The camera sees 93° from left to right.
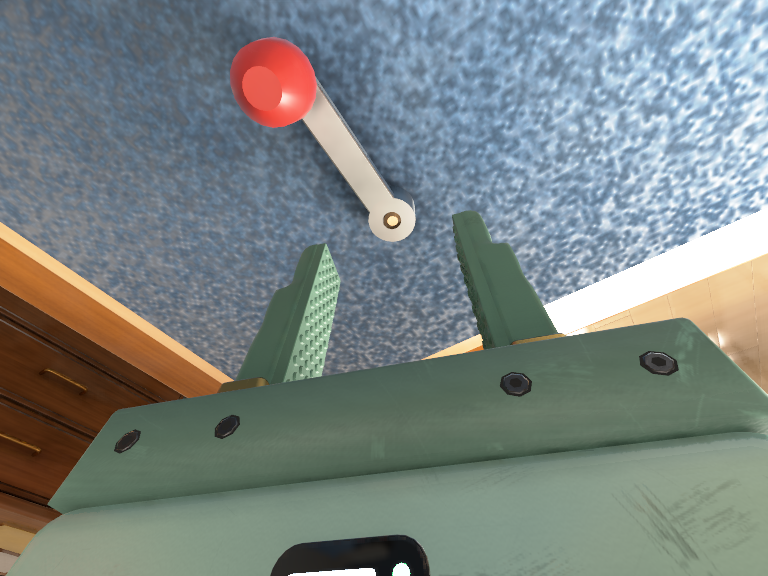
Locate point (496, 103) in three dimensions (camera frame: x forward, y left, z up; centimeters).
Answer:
(15.6, -4.8, 7.9)

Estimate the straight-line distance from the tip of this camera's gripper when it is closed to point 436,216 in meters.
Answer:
0.05

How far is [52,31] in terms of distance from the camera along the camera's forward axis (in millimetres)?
141

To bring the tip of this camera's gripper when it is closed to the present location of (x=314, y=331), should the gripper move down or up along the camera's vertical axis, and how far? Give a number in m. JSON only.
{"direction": "down", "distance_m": 0.030}

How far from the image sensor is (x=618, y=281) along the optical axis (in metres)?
0.21

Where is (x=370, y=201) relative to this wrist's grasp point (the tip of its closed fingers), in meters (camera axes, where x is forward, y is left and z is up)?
(0.015, 0.010, 0.023)

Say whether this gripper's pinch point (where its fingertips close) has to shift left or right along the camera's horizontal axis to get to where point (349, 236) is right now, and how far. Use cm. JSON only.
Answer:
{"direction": "left", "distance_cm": 2.2}

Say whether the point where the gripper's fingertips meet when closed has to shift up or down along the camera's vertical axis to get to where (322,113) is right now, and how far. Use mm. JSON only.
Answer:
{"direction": "up", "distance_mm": 54}

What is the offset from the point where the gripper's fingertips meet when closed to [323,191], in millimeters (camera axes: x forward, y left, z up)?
(29, 33, 32)

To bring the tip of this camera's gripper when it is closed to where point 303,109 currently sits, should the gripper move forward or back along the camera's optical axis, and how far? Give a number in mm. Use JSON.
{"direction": "back", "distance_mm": 32}

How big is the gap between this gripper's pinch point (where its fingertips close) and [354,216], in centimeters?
4.6

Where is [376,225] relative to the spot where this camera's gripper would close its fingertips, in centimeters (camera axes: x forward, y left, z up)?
(2.2, 0.7, 1.4)

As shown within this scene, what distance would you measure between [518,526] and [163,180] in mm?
198

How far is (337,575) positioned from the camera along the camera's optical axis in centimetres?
4.2

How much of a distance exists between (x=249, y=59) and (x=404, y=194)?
85 mm

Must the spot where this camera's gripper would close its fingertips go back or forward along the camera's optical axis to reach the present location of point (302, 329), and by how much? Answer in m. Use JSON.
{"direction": "back", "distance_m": 0.043}

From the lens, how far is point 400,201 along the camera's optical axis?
0.17 metres

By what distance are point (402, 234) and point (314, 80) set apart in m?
0.08

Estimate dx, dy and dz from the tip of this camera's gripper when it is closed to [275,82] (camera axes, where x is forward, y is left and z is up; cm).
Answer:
(-4.2, 3.6, 4.5)

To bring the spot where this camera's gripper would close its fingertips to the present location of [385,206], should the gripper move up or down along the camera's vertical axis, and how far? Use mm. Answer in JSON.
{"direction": "up", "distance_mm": 21}
